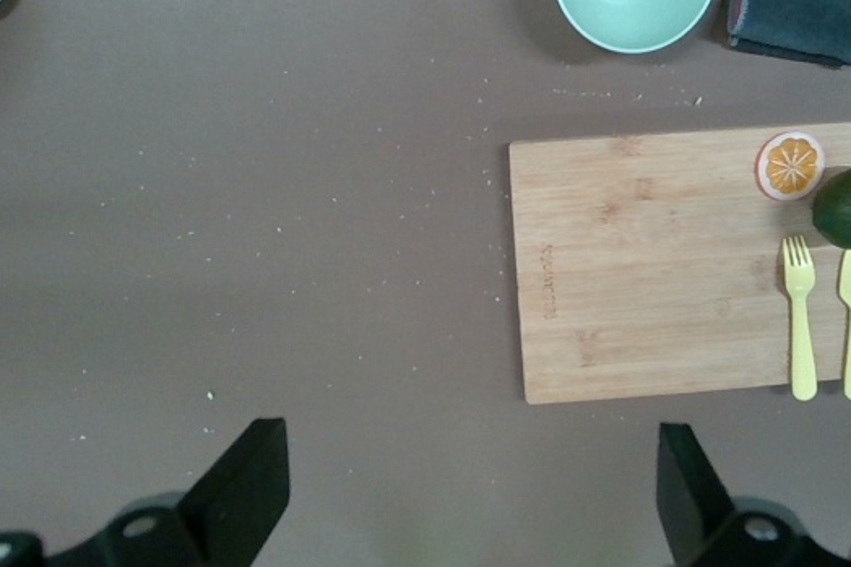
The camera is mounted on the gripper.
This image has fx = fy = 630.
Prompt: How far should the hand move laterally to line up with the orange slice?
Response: Right by 236mm.

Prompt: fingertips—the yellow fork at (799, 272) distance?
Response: 444mm.

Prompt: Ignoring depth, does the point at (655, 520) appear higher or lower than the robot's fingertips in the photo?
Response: Lower.

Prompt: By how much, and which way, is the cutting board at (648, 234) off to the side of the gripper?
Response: Right by 122mm.

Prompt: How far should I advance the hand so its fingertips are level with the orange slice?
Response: 360mm.

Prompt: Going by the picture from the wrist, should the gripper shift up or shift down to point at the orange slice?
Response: Up.

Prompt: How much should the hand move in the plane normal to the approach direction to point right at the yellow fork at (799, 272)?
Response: Right by 252mm; down by 37mm.

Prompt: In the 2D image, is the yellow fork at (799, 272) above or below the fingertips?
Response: Above.

